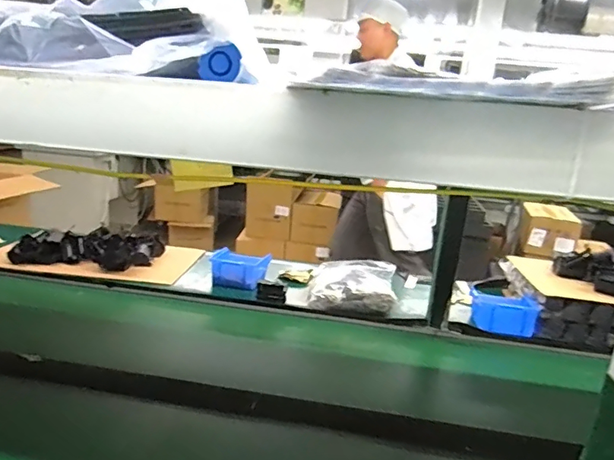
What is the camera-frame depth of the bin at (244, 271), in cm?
121.0
